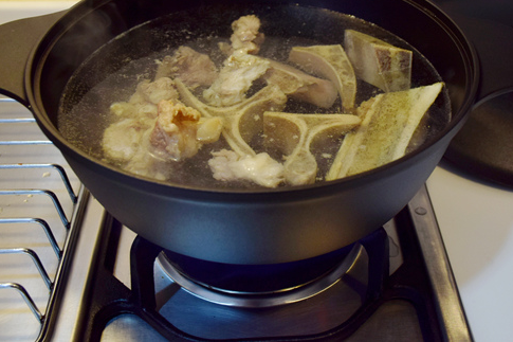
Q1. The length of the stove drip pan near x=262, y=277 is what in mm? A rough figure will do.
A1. 121

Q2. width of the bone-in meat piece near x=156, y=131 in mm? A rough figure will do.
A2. 72

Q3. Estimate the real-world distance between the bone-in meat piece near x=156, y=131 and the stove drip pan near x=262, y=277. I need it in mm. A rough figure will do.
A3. 114

